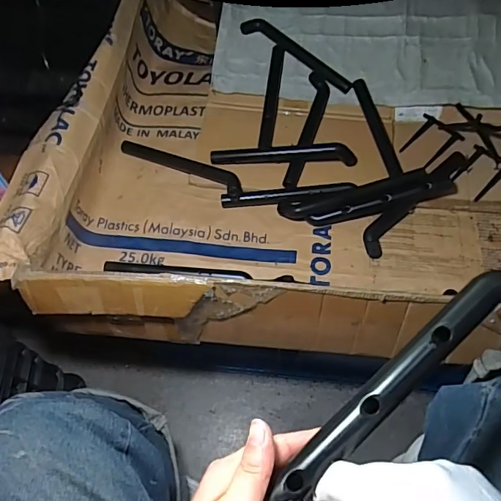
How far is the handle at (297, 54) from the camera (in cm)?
88.6
